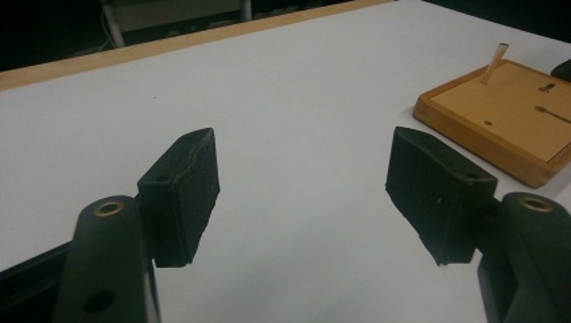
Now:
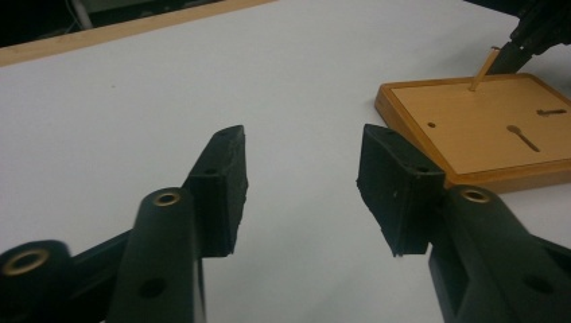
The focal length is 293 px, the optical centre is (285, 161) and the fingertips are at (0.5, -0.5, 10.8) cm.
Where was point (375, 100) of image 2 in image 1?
[413, 109]
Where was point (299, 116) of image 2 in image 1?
[333, 125]
